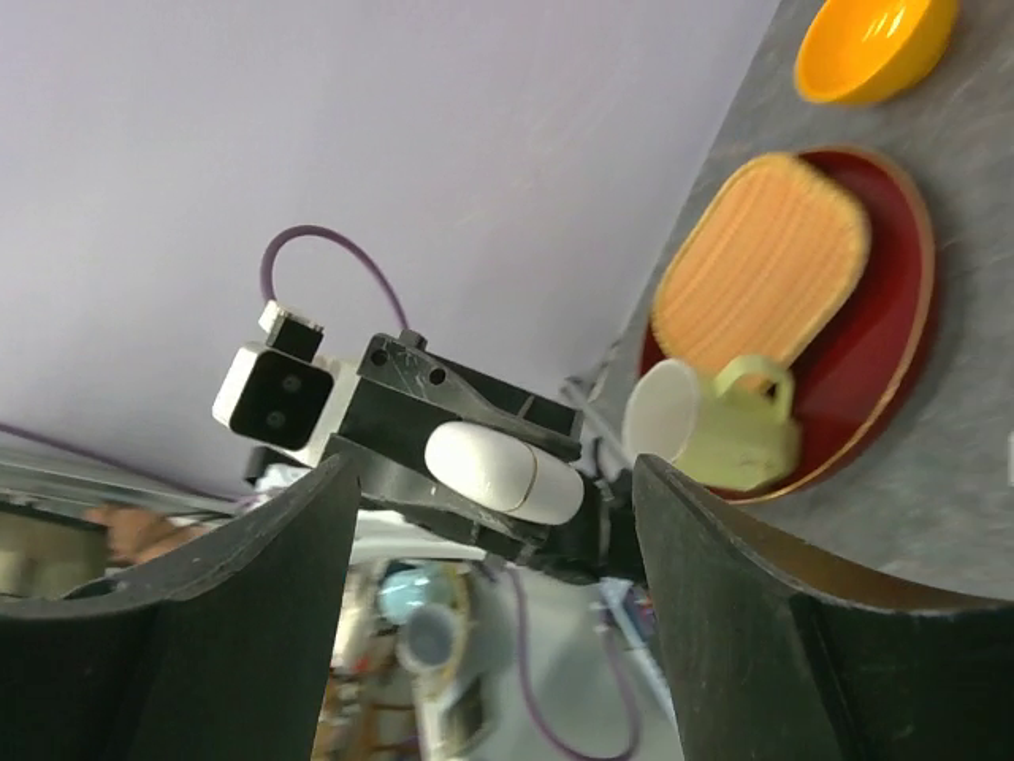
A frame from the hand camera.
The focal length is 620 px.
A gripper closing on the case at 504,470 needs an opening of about twenty-two millimetres.
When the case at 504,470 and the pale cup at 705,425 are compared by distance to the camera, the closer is the case.
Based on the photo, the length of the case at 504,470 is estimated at fifty-four millimetres.
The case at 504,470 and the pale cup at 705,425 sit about two hundred fifty-eight millimetres from each other.
